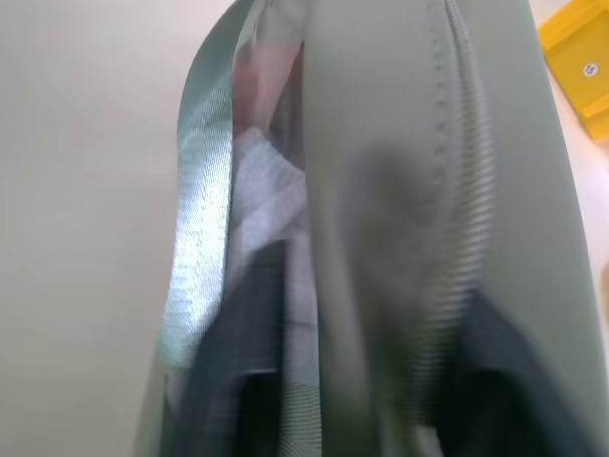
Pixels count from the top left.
Of the spot at [467, 182] and the spot at [598, 54], the shallower in depth is the spot at [467, 182].
A string stretched from the spot at [244, 326] to the spot at [598, 54] would measure 487 millimeters.
The distance between the lens and the spot at [251, 316] is 66 millimeters.
The z-distance from the camera to the spot at [204, 199] is 92 millimeters.
